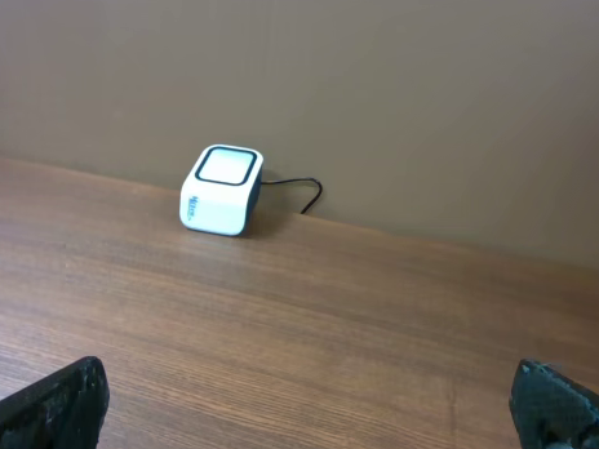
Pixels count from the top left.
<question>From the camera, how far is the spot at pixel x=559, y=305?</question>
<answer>Roughly 49.2 cm from the viewpoint.</answer>
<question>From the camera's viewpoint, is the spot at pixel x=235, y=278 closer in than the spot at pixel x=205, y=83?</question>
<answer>yes</answer>
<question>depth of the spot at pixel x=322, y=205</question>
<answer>It's 65.7 cm away.</answer>
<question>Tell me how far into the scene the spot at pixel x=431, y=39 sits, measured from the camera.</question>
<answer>Estimated at 52.8 cm.</answer>
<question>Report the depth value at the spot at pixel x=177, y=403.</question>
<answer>The depth is 31.1 cm.</answer>
